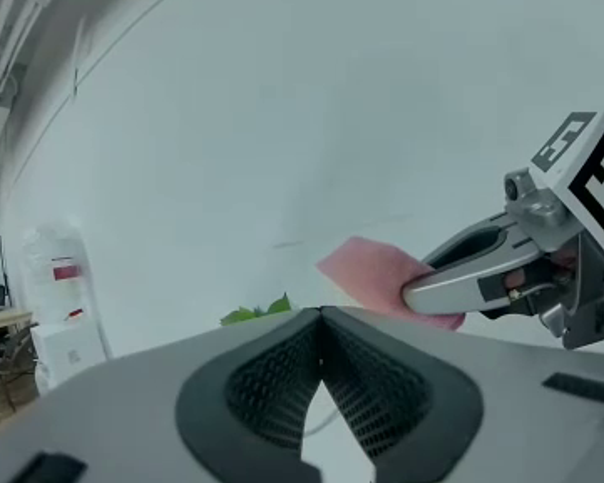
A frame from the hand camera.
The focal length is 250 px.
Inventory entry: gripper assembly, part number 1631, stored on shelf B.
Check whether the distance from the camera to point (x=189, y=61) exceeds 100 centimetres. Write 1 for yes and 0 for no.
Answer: 0
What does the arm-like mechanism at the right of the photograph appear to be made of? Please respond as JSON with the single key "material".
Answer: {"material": "metal"}
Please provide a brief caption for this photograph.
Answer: Robotic gripper holding a pink object
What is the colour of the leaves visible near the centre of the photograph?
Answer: Green
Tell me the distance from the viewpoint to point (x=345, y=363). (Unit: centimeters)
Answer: about 9.9 centimetres
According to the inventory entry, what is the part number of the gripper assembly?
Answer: 1631
